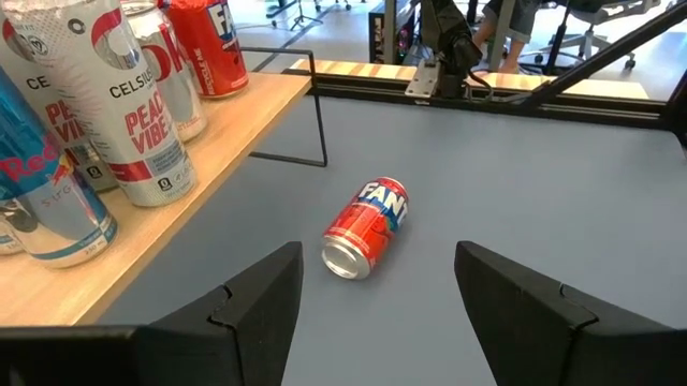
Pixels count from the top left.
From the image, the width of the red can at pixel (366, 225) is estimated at 5.9 centimetres.
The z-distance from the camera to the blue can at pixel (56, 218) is 21.1 centimetres.
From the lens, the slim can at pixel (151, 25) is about 28.1 centimetres away.
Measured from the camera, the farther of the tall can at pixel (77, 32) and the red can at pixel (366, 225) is the red can.
